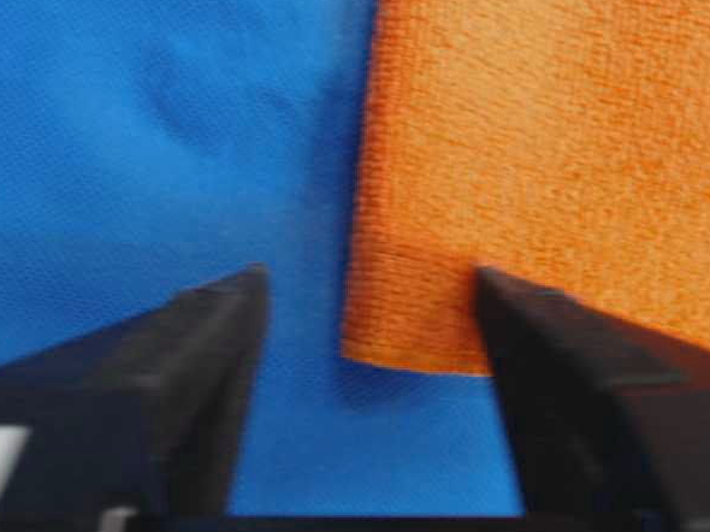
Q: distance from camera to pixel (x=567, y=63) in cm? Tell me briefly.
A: Looks like 16 cm.
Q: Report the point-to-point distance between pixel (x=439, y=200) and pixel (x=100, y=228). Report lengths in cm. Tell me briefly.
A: Just about 7 cm.
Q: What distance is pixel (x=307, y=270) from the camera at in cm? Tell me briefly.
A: Maybe 16 cm.
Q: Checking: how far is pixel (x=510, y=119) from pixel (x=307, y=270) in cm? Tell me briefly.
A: Just about 5 cm.
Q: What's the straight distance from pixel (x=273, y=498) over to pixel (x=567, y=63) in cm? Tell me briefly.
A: About 11 cm, straight-line.
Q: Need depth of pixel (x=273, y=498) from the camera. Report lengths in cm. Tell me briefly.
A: It's 16 cm away.
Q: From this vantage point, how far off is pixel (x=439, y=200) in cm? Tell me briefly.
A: About 15 cm from the camera.
